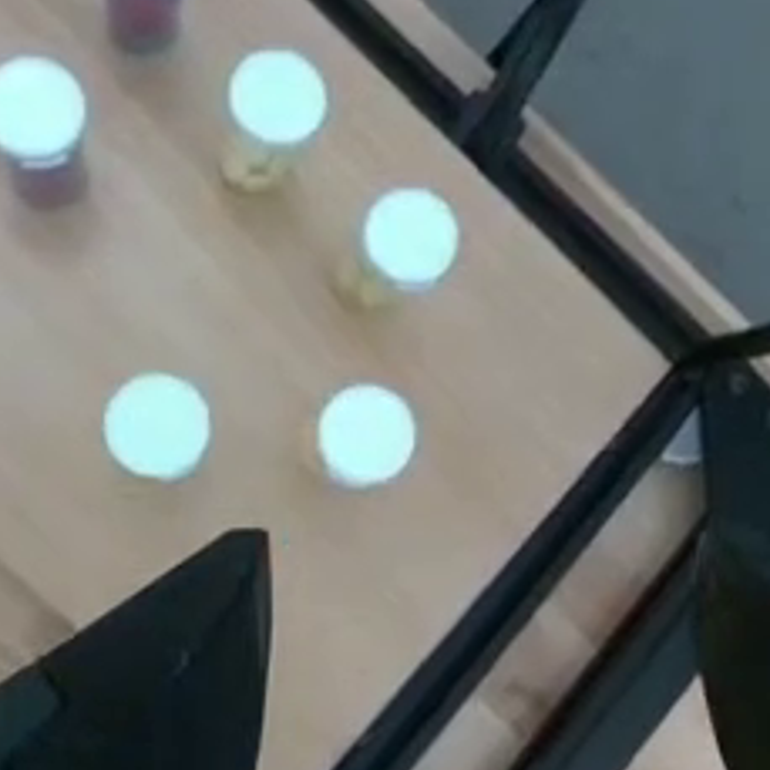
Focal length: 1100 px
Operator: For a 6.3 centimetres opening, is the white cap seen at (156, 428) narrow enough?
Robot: Yes.
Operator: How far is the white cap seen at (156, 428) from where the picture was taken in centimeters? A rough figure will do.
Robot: Roughly 28 centimetres.
